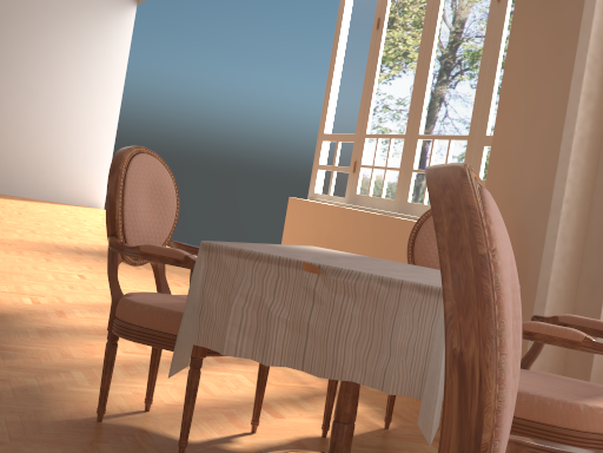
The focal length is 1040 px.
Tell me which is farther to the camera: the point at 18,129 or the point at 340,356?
the point at 18,129

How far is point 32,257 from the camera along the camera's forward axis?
8.30 m

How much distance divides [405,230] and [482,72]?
989 millimetres

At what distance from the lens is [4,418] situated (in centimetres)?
339

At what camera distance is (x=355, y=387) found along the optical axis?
10.7 feet

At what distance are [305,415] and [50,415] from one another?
41.3 inches

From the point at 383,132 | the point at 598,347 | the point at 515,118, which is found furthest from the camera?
the point at 383,132

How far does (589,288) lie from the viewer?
3.88 meters

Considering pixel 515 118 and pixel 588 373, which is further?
pixel 515 118

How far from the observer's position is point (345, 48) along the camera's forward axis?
7714mm

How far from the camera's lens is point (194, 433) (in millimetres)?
3570

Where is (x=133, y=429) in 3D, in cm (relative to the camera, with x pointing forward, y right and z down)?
(349, -55, 67)

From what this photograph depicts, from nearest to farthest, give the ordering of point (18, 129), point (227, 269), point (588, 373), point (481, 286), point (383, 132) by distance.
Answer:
point (481, 286)
point (227, 269)
point (588, 373)
point (383, 132)
point (18, 129)

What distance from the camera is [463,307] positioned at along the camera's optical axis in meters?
0.94

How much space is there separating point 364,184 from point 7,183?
1142 centimetres

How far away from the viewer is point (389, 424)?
4.10m

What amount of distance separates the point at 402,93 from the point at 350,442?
373 cm

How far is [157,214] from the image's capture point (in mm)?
3686

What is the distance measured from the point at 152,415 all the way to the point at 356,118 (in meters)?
3.97

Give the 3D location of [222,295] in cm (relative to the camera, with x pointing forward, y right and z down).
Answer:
(305, -23, 20)

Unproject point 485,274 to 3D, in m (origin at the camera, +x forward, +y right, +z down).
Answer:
(0.95, 0.17, 0.04)

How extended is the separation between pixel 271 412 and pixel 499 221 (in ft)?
10.2

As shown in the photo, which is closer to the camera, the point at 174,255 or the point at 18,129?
the point at 174,255
